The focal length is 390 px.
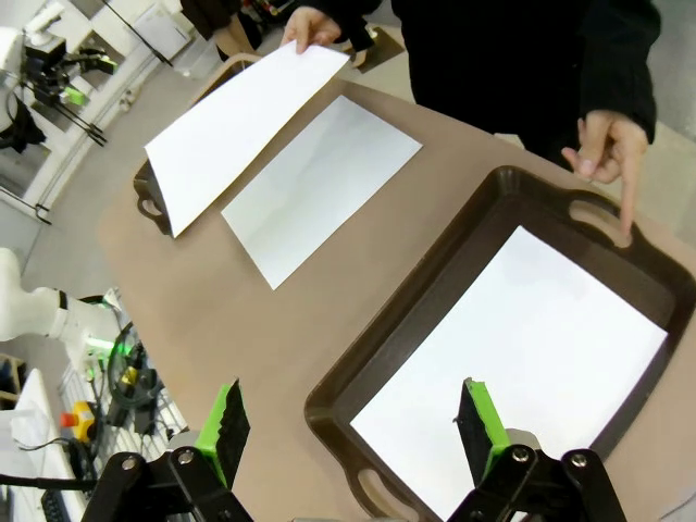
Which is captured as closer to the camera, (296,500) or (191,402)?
(296,500)

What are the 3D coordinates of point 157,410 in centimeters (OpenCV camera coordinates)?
(-41.4, 29.4, 73.9)

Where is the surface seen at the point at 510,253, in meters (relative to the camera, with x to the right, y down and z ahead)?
(0.181, -0.022, 0.418)

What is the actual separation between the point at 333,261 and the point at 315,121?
0.28 meters

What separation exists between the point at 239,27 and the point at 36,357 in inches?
123.43

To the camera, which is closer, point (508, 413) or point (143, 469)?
point (143, 469)

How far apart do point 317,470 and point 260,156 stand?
0.52m

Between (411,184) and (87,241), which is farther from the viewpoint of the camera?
(87,241)

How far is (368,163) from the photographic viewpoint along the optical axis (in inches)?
21.98

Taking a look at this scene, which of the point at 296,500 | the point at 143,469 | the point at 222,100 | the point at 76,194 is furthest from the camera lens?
the point at 76,194

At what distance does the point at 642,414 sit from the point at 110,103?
4.81 meters

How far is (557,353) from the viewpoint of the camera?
0.36 m

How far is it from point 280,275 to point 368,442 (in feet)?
0.85

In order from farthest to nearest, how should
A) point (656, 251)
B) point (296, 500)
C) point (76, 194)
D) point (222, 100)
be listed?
point (76, 194) → point (222, 100) → point (296, 500) → point (656, 251)

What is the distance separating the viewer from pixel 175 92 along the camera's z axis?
303.2 cm

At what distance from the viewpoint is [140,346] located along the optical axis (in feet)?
2.62

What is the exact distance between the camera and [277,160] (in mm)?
643

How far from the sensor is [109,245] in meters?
0.81

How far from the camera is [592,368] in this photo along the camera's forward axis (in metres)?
0.34

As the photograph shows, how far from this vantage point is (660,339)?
309 mm

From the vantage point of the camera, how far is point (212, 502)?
7.4 cm

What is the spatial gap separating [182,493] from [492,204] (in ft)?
1.46

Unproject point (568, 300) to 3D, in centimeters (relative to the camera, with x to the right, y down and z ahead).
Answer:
(23.1, 2.9, 37.2)
